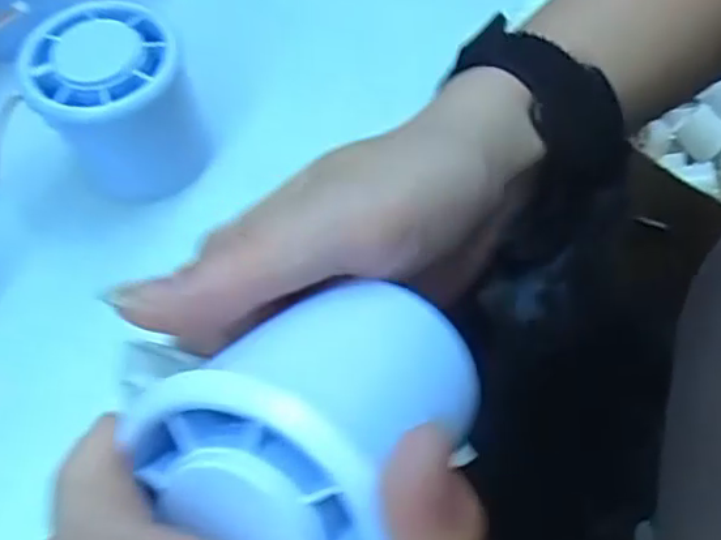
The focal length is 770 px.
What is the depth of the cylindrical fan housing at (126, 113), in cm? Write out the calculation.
Edges: (51, 17), (191, 185)
Real span ≈ 8.3 cm
Span in the image = √((191 - 51)² + (185 - 17)²) = 219 px
Depth = focal length × real span / span in the image = 770 × 8.3 / 219 = 29.2 cm
